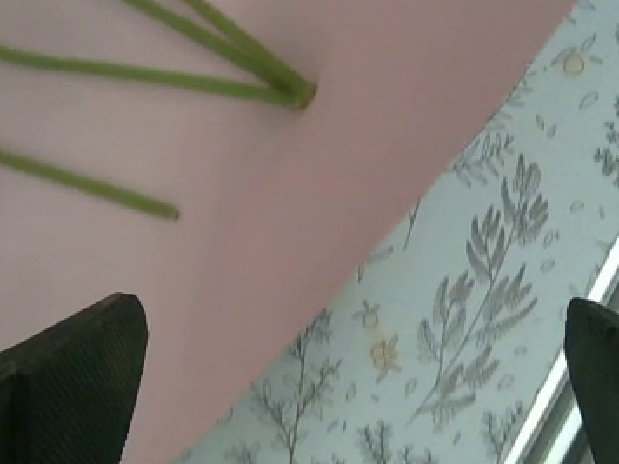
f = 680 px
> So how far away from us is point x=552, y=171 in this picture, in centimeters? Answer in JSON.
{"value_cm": 25.2}
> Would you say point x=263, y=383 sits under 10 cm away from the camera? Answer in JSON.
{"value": false}
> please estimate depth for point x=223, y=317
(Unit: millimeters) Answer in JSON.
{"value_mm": 267}
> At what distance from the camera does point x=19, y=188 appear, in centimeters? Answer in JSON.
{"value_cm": 27.0}
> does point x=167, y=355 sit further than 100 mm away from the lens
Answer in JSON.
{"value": true}
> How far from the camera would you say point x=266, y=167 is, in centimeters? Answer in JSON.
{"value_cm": 26.0}
